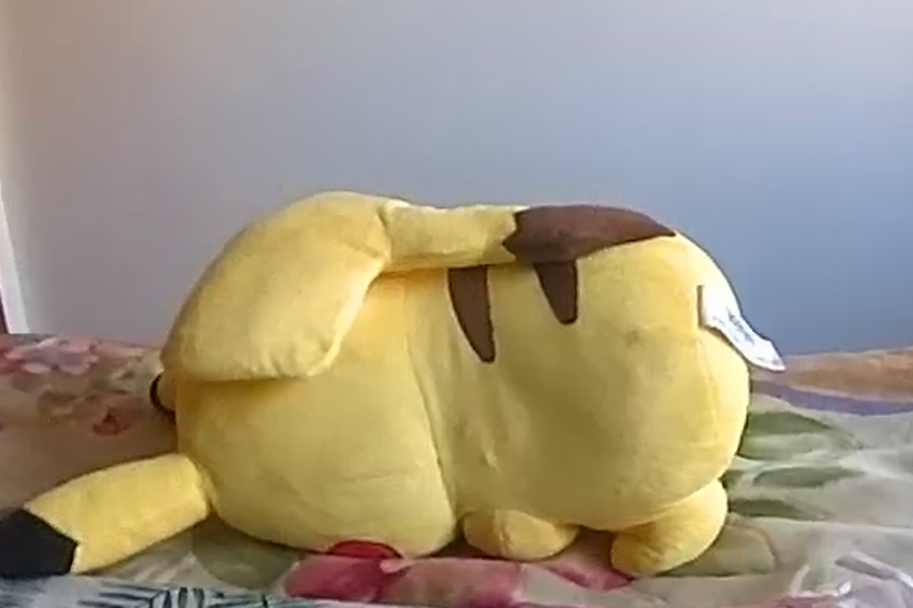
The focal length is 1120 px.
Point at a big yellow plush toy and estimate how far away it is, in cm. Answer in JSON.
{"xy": [383, 373], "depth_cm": 69.2}
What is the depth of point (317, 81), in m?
1.708
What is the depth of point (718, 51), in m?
1.559
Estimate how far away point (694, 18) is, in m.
1.547
